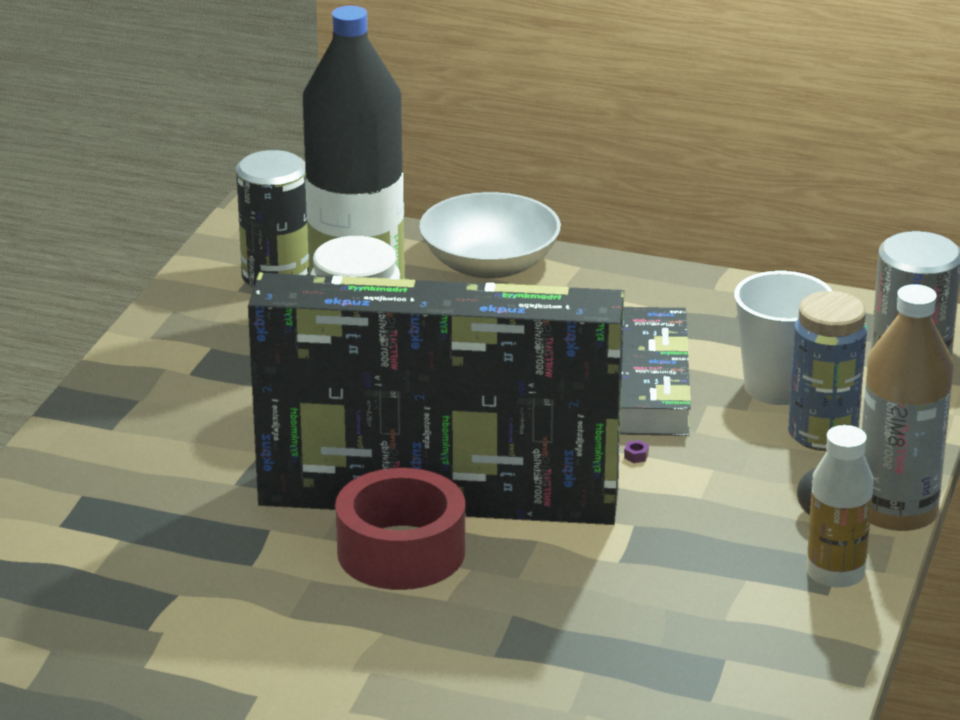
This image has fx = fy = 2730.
the box at (439, 391) camera range: 2.21 m
the can at (272, 215) z distance from camera: 2.55 m
the nut at (636, 451) camera depth: 2.34 m
farther from lens, the spot at (818, 240) or the bottle at (840, 511): the spot at (818, 240)
depth reading for the spot at (507, 272): 2.59 m
